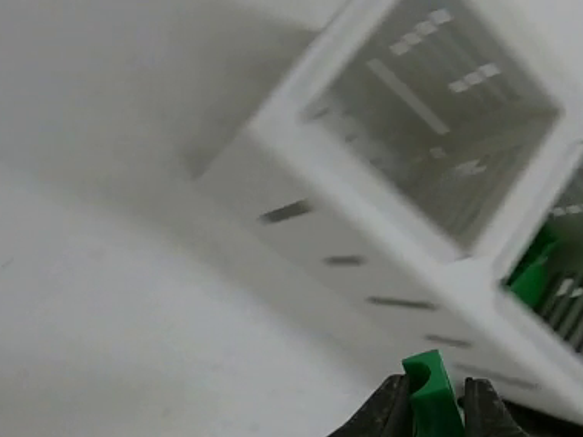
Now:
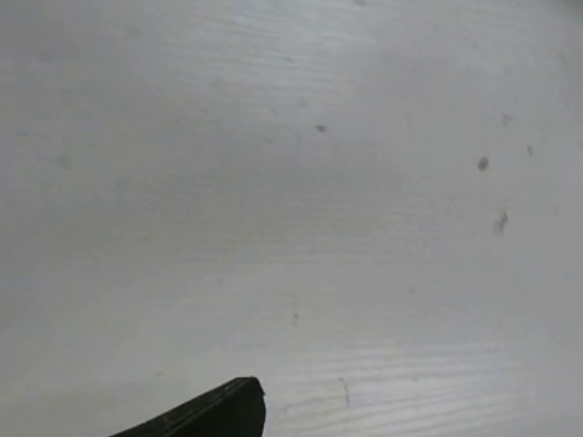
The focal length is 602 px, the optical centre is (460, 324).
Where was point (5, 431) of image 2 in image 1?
out of view
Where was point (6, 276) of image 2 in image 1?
out of view
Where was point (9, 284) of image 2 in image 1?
out of view
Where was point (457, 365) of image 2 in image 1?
out of view
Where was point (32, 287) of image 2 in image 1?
out of view
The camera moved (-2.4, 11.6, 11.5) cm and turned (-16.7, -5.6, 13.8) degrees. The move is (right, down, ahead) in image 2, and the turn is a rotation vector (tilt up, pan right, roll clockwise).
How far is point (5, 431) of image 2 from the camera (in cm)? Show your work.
Match in image 1: out of view, so can't triangulate
Depth ≈ 19.9 cm
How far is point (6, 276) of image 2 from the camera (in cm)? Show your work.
Match in image 1: out of view, so can't triangulate
Depth ≈ 19.0 cm
